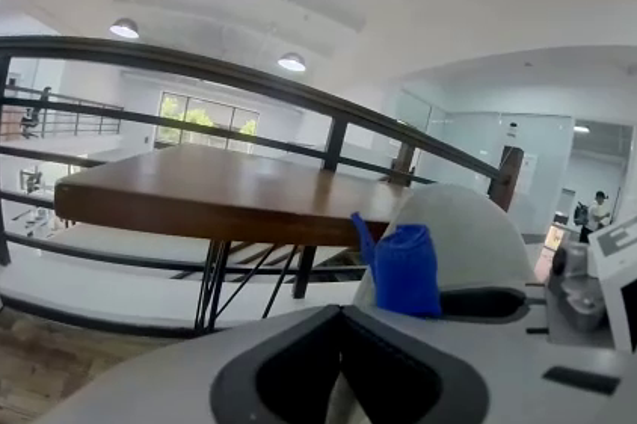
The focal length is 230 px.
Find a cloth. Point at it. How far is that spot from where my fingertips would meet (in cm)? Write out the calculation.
Where the fingertips would meet: pixel (349, 300), depth ≈ 11.0 cm
Cloth: pixel (408, 270), depth ≈ 13.4 cm
Forward = object depth - fingertip depth = 13.4 - 11.0 = 2.4 cm
Right of the fingertips ≈ 3.8 cm
Down from the fingertips ≈ -0.7 cm
Straight-line distance = sqrt(forward^2 + right^2 + down^2) = sqrt(2.4^2 + 3.8^2 + (-0.7)^2) = 4.5 cm
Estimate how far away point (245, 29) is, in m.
4.358
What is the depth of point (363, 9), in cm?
353.6
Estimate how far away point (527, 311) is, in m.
0.106
